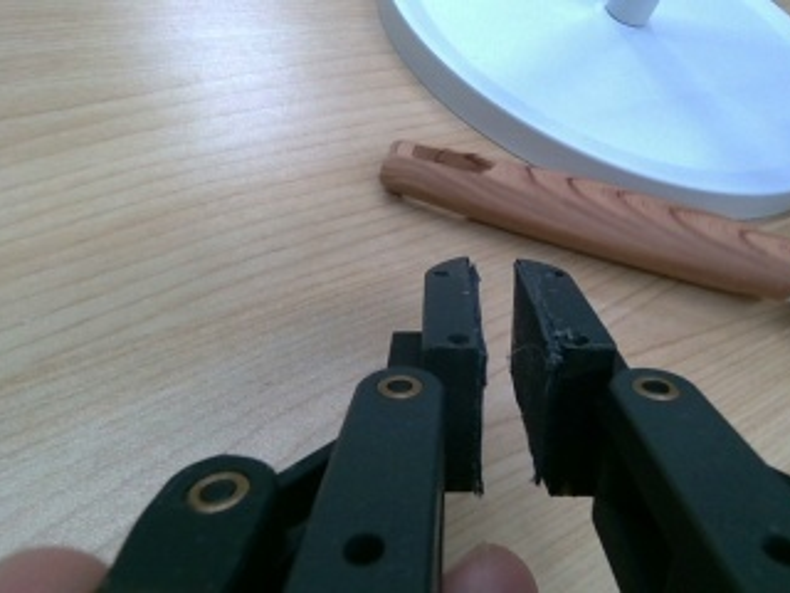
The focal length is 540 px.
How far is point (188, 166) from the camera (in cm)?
14.0
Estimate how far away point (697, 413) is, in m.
0.07
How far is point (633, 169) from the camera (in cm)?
16.5
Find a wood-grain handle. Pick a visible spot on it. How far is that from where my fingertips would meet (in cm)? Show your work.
Where the fingertips would meet: at (487, 306), depth: about 11.2 cm
Wood-grain handle: at (618, 226), depth: about 14.2 cm
Forward = object depth - fingertip depth = 14.2 - 11.2 = 3.0 cm
Right of the fingertips: about 3.8 cm
Down from the fingertips: about -2.1 cm
Total distance = sqrt(forward^2 + right^2 + down^2) = sqrt(3.0^2 + 3.8^2 + (-2.1)^2) = 5.3 cm
